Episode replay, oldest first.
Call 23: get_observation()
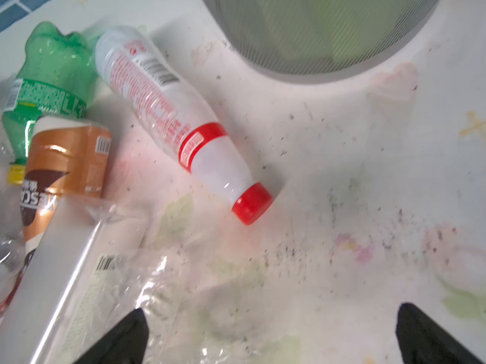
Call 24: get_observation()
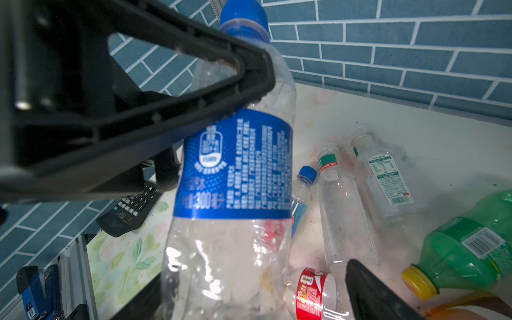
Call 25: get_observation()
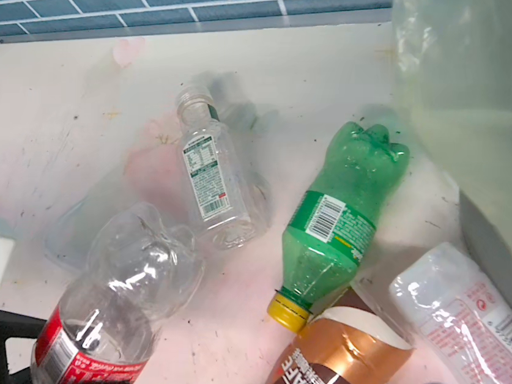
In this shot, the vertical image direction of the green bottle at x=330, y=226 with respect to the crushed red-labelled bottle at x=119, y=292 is up.
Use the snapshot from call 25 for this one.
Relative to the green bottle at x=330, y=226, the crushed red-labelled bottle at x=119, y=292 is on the left in the image.
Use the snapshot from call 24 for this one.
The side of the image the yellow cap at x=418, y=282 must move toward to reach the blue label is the left.
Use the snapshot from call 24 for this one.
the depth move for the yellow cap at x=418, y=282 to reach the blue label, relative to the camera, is closer
